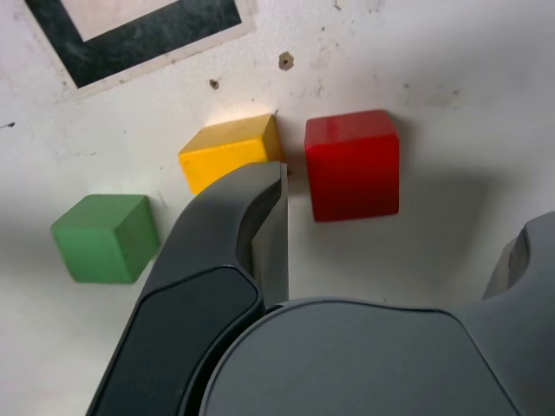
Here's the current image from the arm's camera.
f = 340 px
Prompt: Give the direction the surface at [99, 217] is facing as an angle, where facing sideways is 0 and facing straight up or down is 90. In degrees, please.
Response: 1

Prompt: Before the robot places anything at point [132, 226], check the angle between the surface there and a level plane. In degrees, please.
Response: 87

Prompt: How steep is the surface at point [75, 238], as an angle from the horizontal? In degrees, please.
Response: 9

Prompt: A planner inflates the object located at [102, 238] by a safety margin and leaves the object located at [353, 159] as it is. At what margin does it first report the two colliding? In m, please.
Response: 0.107

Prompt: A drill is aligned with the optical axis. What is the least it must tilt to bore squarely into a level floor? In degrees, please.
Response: 32

